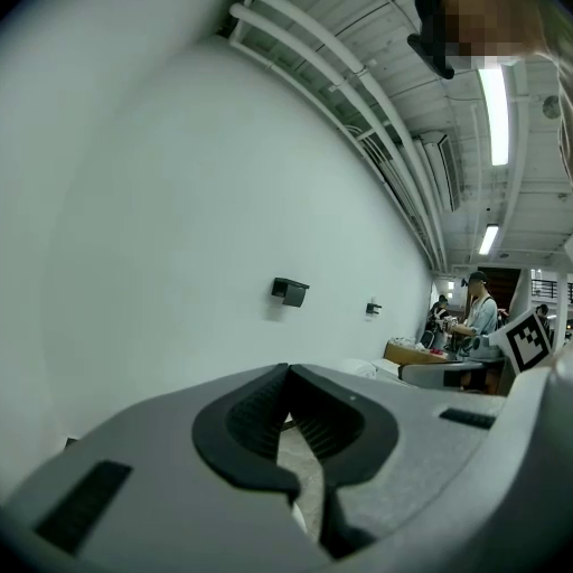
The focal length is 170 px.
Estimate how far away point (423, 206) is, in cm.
188.0
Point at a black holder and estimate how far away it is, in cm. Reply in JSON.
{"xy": [291, 291], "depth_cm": 86.9}
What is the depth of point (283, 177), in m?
0.905
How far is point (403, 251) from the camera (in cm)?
228.4
